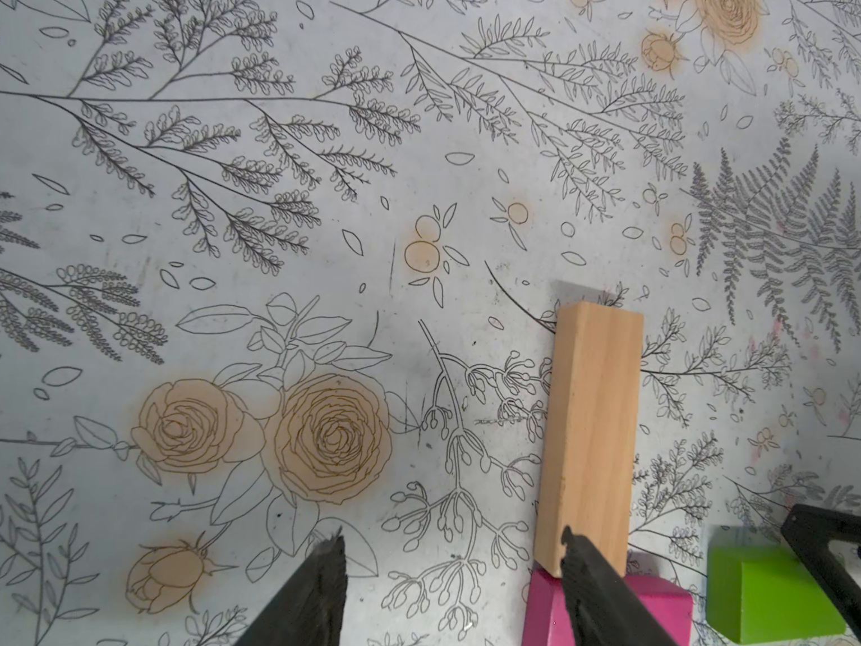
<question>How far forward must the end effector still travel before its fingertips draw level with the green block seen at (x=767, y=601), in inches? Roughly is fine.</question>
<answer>1</answer>
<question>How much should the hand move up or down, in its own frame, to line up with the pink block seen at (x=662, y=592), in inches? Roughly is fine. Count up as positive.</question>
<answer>-2</answer>
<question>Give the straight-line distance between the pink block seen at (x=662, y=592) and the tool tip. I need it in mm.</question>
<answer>94</answer>
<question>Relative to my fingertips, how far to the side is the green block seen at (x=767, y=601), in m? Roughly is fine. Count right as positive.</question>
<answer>0.13</answer>
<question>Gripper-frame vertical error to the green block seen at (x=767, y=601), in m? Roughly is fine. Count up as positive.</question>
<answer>-0.07</answer>
